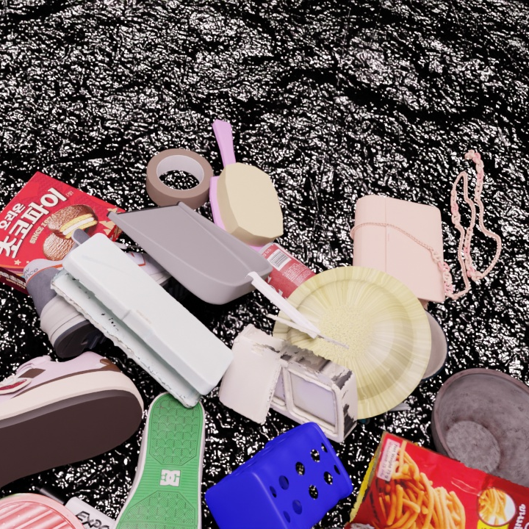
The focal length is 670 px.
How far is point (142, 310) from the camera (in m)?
0.658
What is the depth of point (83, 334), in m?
0.744
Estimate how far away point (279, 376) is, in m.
0.663
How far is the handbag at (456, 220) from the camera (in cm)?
86.4
